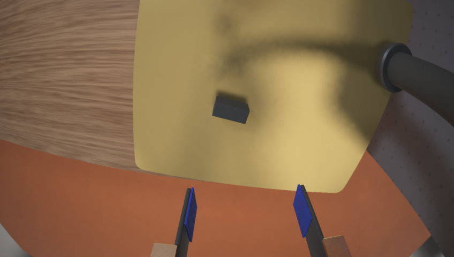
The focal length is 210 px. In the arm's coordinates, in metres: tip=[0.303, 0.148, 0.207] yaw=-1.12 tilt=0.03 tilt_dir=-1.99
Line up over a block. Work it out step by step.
Block: at (231, 110)
Where the gripper would land: (236, 114)
Gap right in the picture ≈ -0.008 m
Gap up in the picture ≈ 0.007 m
Picture right, in the arm's axes = (cos(yaw), sin(yaw)) = (cos(-1.12), sin(-1.12)) = (0.436, -0.900)
Picture up, in the arm's axes = (-sin(yaw), cos(yaw)) = (0.900, 0.436)
Move = gap right * picture right + gap up * picture up = -0.008 * (0.436, -0.900) + 0.007 * (0.900, 0.436) = (0.003, 0.010) m
Target = tip + move = (0.303, 0.148) + (0.003, 0.010) = (0.306, 0.158) m
Distance to move = sqrt(0.003^2 + 0.010^2) = 0.010 m
Already lined up (within 0.02 m)? 0.010 < 0.02, so yes
